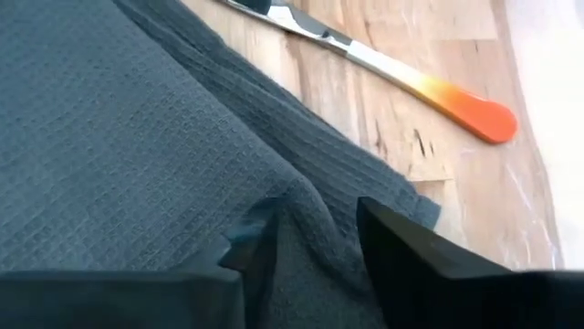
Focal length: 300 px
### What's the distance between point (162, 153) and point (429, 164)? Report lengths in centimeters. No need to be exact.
13

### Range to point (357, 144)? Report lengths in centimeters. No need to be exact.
15

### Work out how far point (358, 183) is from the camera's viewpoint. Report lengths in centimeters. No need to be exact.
14

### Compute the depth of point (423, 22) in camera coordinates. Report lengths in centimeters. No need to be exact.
17

